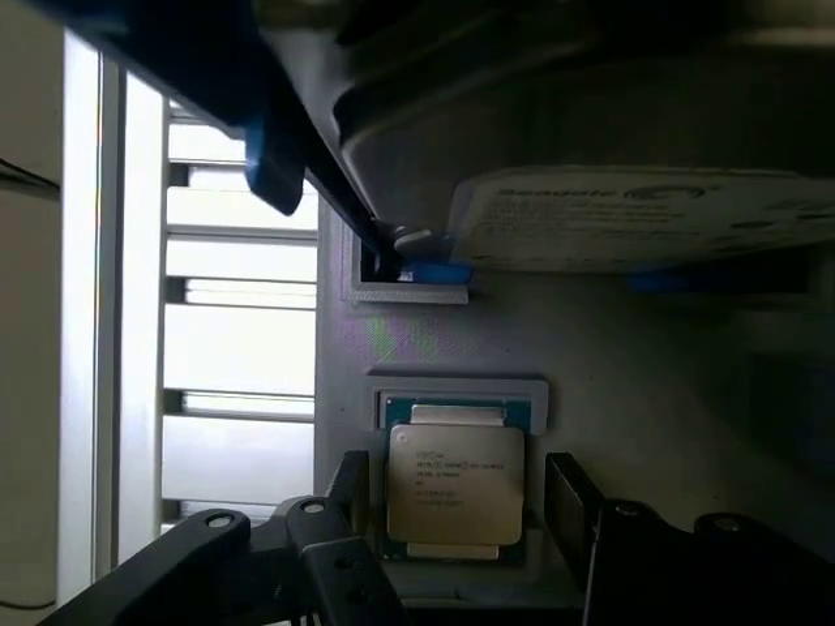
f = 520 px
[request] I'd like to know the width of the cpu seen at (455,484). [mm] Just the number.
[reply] 41
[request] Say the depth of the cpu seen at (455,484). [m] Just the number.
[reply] 0.153
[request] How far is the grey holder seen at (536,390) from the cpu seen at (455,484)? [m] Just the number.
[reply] 0.037
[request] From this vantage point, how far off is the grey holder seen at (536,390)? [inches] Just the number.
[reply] 6.1
